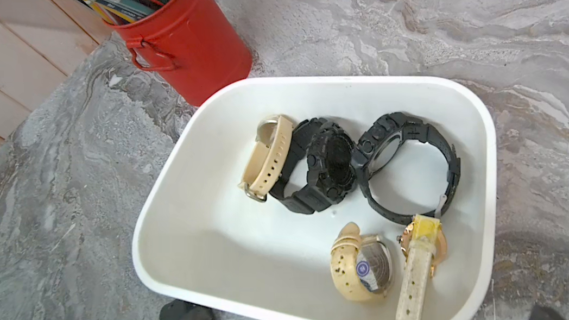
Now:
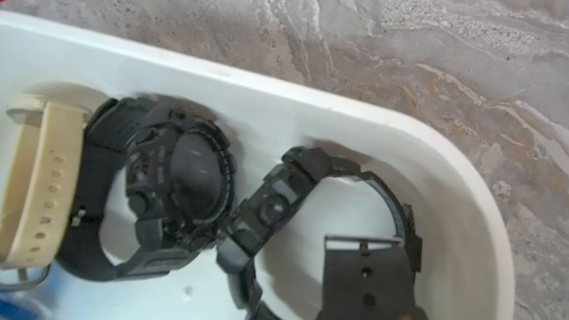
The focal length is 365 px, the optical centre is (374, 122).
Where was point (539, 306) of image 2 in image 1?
[548, 192]
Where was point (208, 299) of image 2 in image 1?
[345, 218]
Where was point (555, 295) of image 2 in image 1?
[558, 184]
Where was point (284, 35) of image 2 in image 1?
hidden
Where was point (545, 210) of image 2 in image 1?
[543, 139]
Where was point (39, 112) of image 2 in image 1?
[254, 133]
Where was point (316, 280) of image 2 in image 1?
[404, 196]
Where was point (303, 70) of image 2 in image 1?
hidden
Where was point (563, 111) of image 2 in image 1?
[546, 84]
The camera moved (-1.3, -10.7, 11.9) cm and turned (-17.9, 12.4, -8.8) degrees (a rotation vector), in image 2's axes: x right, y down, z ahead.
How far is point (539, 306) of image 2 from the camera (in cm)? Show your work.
In image 1: (548, 192)
Lens distortion: small, but non-square pixels can throw off triangulation
Depth ~ 17.3 cm
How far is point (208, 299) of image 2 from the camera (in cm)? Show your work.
In image 1: (345, 218)
Lens distortion: small, but non-square pixels can throw off triangulation
Depth ~ 17.1 cm
